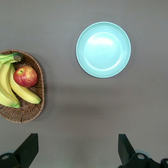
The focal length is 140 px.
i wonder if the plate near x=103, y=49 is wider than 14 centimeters yes
